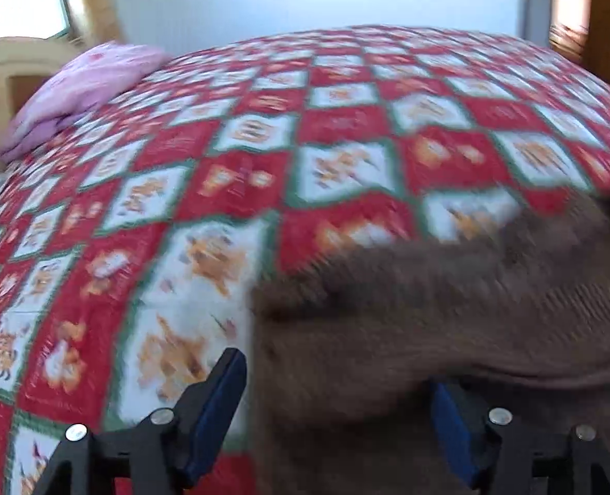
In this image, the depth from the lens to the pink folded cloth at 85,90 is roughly 65.9 cm.
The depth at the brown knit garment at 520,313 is 11.9 cm.
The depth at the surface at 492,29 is 144.4 cm.
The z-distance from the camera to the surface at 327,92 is 39.4 cm.
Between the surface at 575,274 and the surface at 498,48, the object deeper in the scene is the surface at 498,48.
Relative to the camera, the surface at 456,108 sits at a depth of 30.4 cm.
